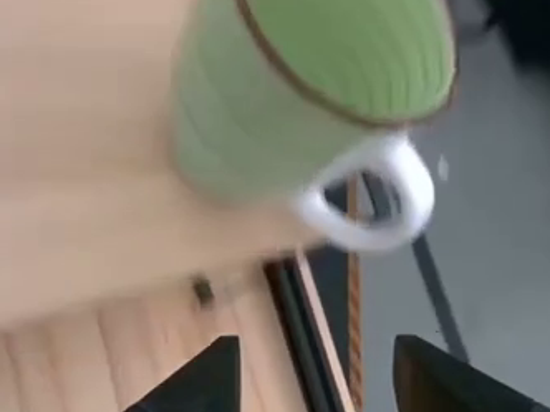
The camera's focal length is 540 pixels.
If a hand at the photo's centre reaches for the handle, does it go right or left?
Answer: right
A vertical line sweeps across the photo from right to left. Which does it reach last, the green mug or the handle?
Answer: the green mug
